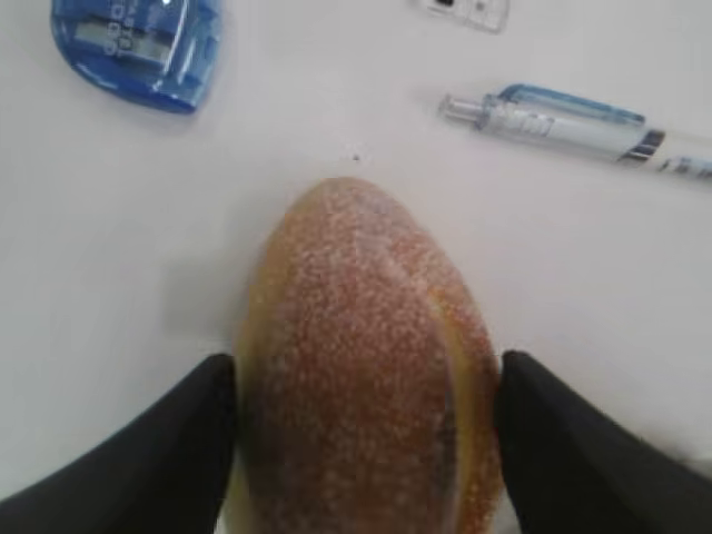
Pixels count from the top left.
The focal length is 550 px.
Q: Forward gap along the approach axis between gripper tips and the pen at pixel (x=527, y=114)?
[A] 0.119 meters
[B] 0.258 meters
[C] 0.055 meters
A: C
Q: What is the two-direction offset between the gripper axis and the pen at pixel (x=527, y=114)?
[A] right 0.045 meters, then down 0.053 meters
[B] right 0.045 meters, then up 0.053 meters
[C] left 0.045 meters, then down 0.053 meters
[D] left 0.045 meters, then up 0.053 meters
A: B
